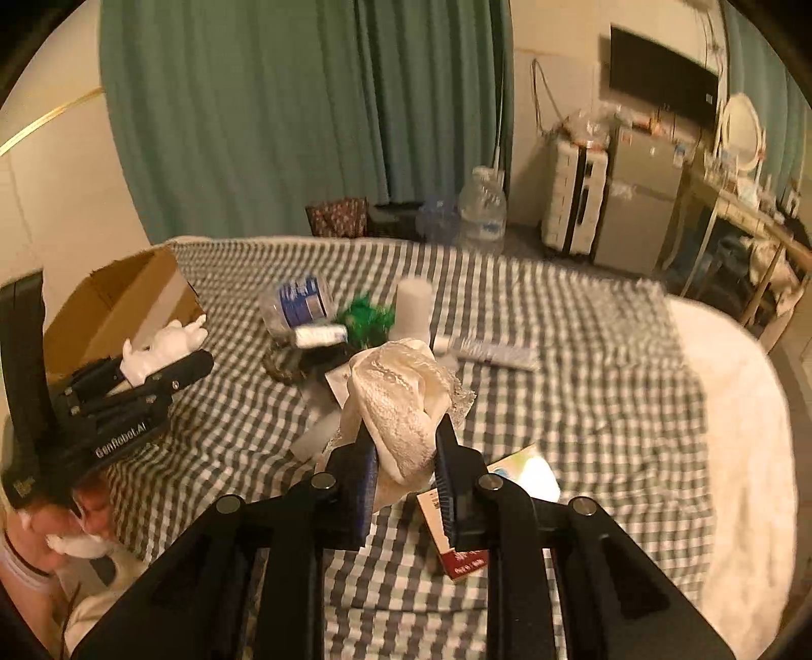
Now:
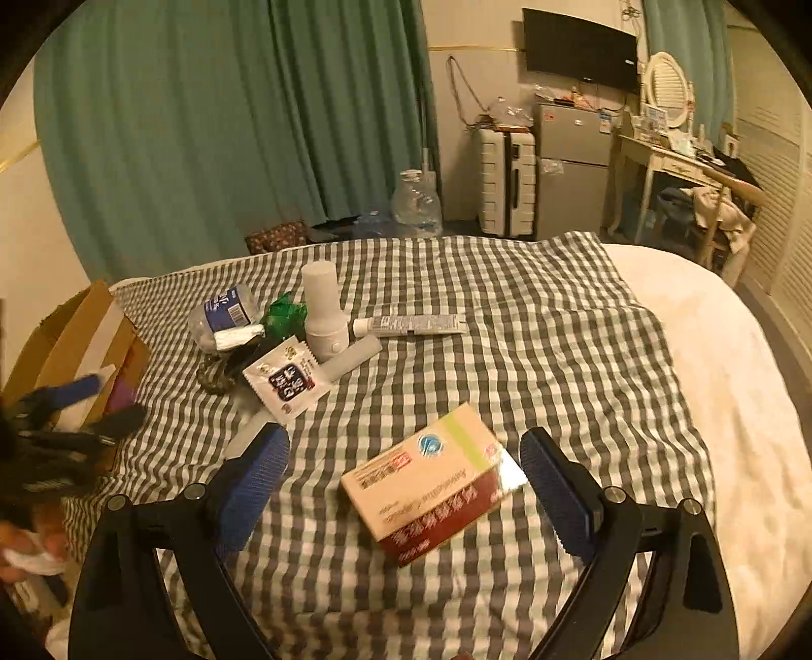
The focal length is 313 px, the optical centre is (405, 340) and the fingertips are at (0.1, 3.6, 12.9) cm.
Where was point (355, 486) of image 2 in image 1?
[429, 504]
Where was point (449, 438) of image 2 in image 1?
[516, 473]
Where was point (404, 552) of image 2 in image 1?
[461, 565]
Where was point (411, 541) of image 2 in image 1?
[469, 558]
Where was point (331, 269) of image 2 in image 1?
[429, 290]
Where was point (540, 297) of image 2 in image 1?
[606, 346]
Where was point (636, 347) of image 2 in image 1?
[678, 412]
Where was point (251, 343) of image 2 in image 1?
[336, 347]
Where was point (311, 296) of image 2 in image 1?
[404, 313]
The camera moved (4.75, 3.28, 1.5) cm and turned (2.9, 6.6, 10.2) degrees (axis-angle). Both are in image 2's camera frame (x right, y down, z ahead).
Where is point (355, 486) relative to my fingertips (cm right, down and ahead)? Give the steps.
In image 1: (429, 504)
Lens distortion: too large to triangulate
Depth by eye ≈ 18.1 cm
Right of the camera ≈ -3.2 cm
Down from the camera ≈ 9.2 cm
From the fingertips = (right, down, depth) − fingertips = (-3.2, 9.2, 18.1) − (0.1, 3.6, 12.9) = (-3.3, 5.6, 5.2) cm
Between the fingers? no
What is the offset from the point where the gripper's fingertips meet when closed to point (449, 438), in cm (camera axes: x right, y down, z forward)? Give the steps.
In image 1: (516, 473)
Lens distortion: too large to triangulate
Depth by eye ≈ 19.9 cm
Right of the camera ≈ 2.9 cm
Down from the camera ≈ 6.5 cm
From the fingertips = (right, down, depth) − fingertips = (2.9, 6.5, 19.9) − (0.1, 3.6, 12.9) = (2.8, 2.9, 7.0) cm
Between the fingers? no
